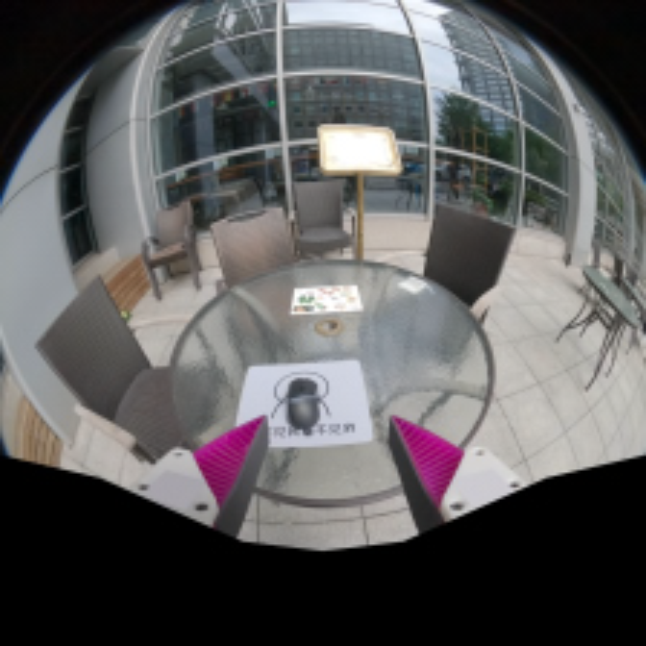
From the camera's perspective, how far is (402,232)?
3.100m

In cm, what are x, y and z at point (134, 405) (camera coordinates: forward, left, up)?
(86.8, 87.9, -38.5)

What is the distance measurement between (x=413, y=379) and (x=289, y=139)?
3068 mm

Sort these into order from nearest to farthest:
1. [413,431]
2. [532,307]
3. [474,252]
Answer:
1. [413,431]
2. [474,252]
3. [532,307]

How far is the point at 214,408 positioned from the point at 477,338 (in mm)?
694

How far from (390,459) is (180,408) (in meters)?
0.467

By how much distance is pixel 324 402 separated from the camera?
495mm

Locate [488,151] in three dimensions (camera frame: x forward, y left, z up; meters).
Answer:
(2.398, -2.440, 2.522)

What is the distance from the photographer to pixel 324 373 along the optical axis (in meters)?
0.560

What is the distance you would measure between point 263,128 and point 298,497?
346.0 cm

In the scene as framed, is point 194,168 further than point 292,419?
Yes

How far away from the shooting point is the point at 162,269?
9.496 ft

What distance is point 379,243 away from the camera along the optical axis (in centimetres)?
316.4

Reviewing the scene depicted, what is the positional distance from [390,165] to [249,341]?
3.701 ft

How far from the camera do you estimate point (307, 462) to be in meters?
0.395

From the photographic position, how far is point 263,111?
2217 millimetres

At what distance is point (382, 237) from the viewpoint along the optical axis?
10.228ft

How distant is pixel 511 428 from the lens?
106.0 cm

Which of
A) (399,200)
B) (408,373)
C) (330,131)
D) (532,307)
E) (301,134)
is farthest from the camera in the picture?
(399,200)

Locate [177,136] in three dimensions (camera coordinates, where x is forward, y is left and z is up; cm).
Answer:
(224.6, 200.6, 253.9)

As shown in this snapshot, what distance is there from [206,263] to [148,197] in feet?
4.346

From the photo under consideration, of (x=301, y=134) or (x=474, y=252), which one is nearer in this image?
(x=474, y=252)
